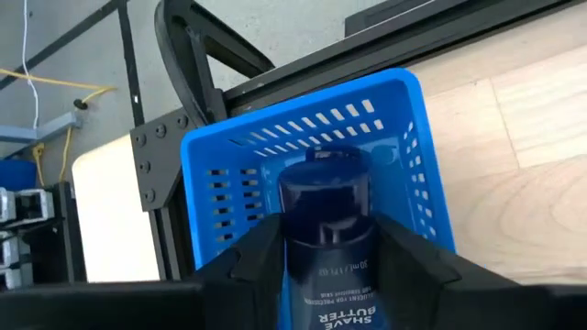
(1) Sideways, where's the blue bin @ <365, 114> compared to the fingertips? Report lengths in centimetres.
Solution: Should be 2.2cm to the right.
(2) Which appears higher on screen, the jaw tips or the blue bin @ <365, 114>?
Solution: In the picture, the blue bin @ <365, 114> appears higher than the jaw tips.
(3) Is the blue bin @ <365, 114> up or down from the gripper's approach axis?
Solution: It's up in the gripper's frame.
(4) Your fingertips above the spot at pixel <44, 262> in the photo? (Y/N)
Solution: Y.
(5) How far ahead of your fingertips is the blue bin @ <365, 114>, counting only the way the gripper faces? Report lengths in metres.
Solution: Approximately 0.041m.
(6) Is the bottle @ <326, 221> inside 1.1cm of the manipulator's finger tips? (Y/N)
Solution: N
